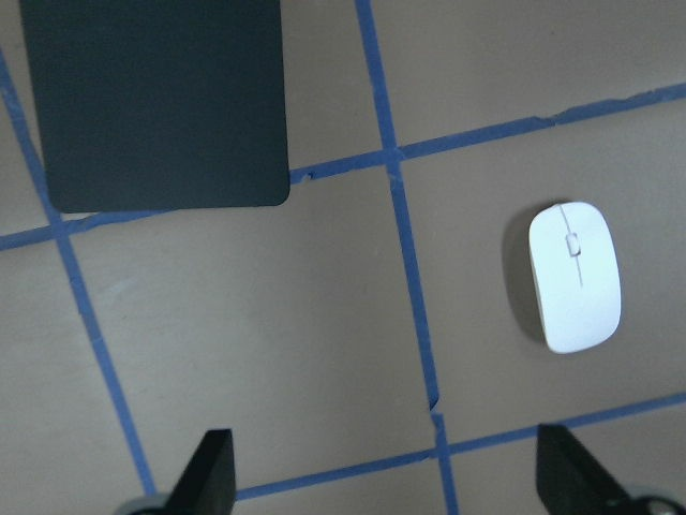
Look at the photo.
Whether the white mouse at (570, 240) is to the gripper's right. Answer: Yes.
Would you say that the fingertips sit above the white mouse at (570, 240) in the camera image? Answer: No.
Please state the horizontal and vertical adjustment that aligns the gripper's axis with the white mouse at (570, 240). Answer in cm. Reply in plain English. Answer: Shift 14.4 centimeters to the right and 4.8 centimeters up.
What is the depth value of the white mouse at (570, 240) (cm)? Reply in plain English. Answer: It's about 34.5 centimeters away.
